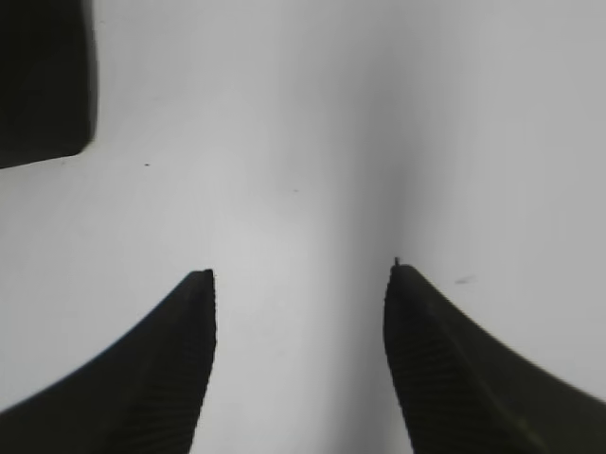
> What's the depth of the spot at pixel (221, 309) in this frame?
Roughly 41cm.
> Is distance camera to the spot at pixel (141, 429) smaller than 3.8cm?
No
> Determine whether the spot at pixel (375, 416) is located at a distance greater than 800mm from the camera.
No
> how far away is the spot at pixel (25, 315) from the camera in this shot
43cm or so.
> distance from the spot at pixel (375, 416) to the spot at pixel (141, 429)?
Somewhere around 39cm.
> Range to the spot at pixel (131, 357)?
About 8cm.
